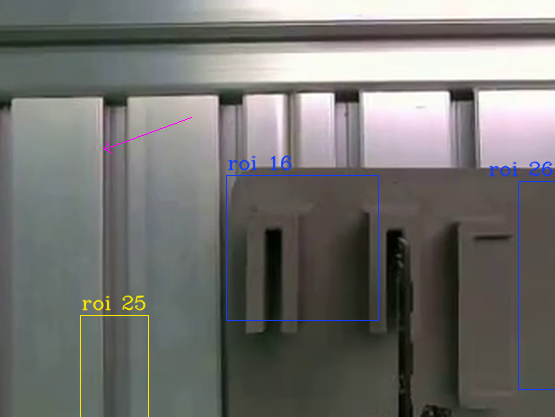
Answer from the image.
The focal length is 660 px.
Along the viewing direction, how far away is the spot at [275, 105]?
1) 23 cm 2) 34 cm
1
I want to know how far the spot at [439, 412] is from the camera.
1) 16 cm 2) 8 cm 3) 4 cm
1
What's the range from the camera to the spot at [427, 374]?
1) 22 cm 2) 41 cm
1
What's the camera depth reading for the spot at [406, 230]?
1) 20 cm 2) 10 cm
1
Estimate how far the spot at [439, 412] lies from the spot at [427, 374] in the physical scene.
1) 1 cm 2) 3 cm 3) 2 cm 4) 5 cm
4
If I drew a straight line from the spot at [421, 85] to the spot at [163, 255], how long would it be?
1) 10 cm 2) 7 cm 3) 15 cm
1
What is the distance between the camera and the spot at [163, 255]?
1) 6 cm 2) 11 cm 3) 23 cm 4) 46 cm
3
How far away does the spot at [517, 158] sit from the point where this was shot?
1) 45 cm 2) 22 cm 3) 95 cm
2
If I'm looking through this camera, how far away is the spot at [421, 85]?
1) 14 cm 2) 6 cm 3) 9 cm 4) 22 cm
4
